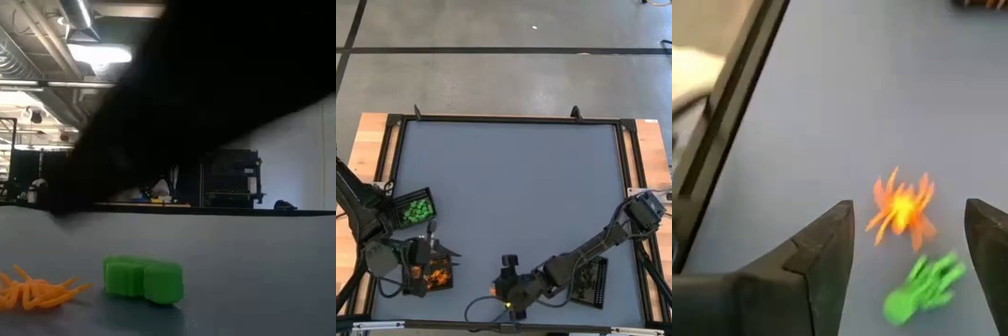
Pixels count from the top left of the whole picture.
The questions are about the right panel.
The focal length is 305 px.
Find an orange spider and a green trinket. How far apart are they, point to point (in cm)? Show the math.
Orange spider: at (901, 210), depth ≈ 13.7 cm
Green trinket: at (925, 284), depth ≈ 12.0 cm
Difference in the image plane ≈ 2.8 cm
Depth difference = 13.7 − 12.0 = 1.7 cm
Total distance = √(difference in the image plane² + depth difference²) = √(2.8² + 1.7²) = 3.3 cm
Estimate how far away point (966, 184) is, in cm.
14.8
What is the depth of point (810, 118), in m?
0.162
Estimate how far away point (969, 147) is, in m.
0.156
